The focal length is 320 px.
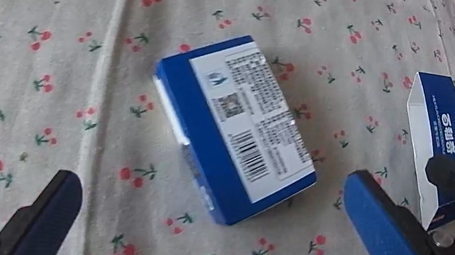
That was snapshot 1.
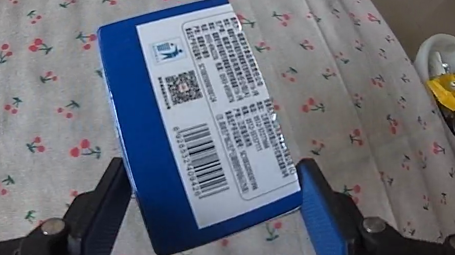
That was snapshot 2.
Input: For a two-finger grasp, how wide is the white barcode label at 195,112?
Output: About 3.9 centimeters.
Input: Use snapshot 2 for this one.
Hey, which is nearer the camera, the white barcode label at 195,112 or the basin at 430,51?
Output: The white barcode label is closest.
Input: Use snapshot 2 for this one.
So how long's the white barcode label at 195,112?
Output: About 7.6 centimeters.
